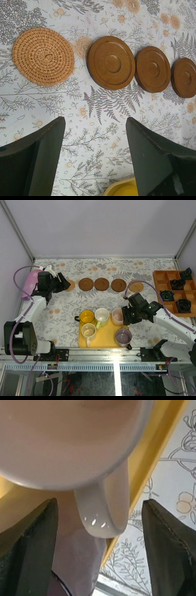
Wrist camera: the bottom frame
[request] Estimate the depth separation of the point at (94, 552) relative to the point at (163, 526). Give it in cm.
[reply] My estimate is 9.0 centimeters.
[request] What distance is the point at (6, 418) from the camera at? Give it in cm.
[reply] I'd say 14.7 centimeters.
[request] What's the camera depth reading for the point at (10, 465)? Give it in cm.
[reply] 13.4 centimeters, roughly.
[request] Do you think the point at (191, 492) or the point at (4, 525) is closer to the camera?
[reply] The point at (4, 525) is nearer the lens.
